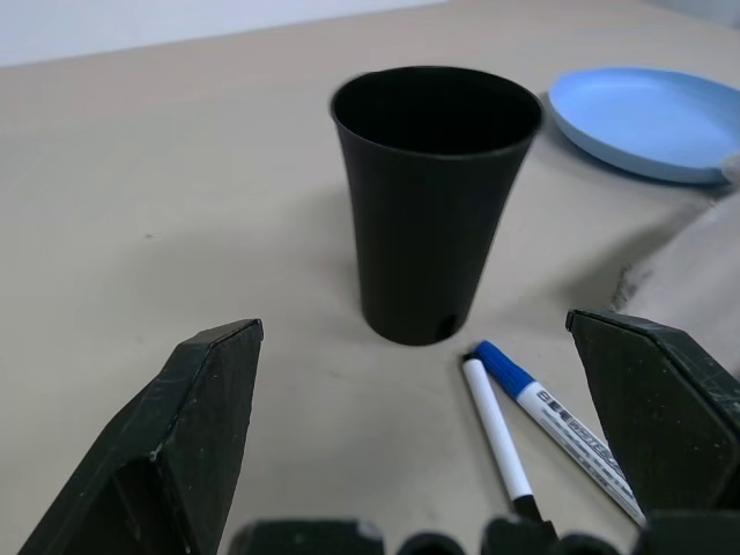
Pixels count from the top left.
For this photo, is point (130, 51) or point (399, 167) closer to the camera? Reply in plain English.

Closer: point (399, 167)

Is point (472, 238) less than 9 cm out from the lens?

No.

Can you tell if point (397, 459) is more than 40 cm away from the camera?

No.

Can you tell how far point (431, 208) is from the camera, in cm? Reply in plain English.

Around 15 cm.

Is point (480, 330) farther from the camera than point (627, 219)?

No.

How long would a straight line from point (130, 51) to point (397, 459) be, in cm? Reply in plain English.

Just about 49 cm.

